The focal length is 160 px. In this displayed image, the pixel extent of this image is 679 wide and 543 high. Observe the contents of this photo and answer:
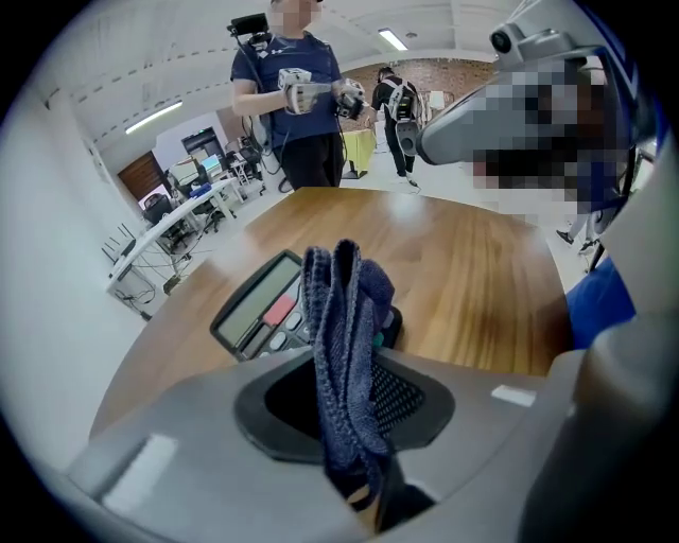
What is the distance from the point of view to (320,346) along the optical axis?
7.9cm

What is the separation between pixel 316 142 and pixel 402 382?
0.759 m

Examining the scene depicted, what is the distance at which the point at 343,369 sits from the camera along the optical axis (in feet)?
0.250

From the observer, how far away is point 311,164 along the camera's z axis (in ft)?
1.965

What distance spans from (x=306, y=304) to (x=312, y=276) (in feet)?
0.059

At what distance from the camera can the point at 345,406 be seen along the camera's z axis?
0.067 m

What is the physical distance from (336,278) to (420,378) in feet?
0.226

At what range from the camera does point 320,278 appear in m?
0.098

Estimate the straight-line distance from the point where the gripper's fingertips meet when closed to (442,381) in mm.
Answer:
67

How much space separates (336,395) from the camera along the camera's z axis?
0.229 ft

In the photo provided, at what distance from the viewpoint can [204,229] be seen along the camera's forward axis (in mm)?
2031

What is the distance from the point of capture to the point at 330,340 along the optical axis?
0.083 metres

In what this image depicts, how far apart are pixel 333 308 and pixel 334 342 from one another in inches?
0.75

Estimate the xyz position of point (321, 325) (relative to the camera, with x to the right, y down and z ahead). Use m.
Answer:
(-0.010, 0.031, 0.084)

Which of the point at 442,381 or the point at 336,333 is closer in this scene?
the point at 442,381

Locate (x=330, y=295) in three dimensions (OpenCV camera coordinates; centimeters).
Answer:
(-0.5, 1.5, 9.2)

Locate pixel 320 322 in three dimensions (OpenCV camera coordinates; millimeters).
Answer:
(-10, 30, 86)

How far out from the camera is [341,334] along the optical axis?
3.35 inches

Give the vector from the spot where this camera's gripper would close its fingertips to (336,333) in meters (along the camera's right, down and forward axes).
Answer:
(-0.009, -0.017, -0.025)

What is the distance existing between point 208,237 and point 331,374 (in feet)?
8.611

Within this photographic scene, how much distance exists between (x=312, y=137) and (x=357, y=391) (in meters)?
0.761
